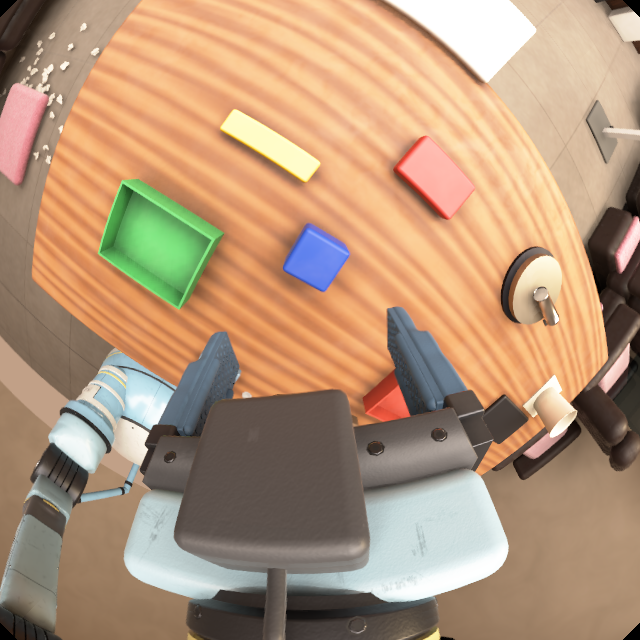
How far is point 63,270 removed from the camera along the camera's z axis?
0.966 feet

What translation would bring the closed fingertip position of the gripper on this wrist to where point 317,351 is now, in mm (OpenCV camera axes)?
(3, 34, 225)

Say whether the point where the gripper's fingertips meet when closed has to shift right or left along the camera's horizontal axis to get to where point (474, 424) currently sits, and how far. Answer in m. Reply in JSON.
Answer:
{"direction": "right", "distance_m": 0.057}

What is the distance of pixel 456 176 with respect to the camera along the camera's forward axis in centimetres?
24.7

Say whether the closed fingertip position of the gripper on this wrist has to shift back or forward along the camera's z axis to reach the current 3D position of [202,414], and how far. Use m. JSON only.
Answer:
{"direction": "back", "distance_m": 0.053}

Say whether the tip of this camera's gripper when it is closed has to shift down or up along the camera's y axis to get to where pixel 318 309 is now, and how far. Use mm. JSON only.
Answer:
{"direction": "up", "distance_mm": 25}

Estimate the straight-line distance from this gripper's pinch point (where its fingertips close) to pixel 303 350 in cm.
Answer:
22.6

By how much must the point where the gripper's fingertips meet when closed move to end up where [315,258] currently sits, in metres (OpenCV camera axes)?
(0.002, -0.075, 0.113)

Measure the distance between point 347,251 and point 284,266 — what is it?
2.68 inches

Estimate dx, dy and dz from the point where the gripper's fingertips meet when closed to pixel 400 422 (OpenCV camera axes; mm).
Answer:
(30, 17, -89)

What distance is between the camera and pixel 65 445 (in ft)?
1.259

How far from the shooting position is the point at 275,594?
0.083 ft

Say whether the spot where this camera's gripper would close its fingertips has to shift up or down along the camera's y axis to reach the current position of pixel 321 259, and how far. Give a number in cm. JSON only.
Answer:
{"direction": "up", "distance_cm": 7.4}

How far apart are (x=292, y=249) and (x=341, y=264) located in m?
0.054

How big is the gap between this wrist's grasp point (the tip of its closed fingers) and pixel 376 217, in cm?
20.3

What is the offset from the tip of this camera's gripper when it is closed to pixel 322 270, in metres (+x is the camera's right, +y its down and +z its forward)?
(0.010, -0.064, 0.119)

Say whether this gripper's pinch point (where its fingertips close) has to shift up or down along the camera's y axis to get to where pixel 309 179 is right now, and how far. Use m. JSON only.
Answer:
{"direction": "up", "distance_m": 0.169}

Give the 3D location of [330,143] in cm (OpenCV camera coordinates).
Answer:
(1.2, -19.6, 25.0)

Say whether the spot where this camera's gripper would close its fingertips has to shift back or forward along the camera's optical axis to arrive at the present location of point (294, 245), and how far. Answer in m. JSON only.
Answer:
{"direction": "forward", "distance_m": 0.118}

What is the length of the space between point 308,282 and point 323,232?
0.058 meters
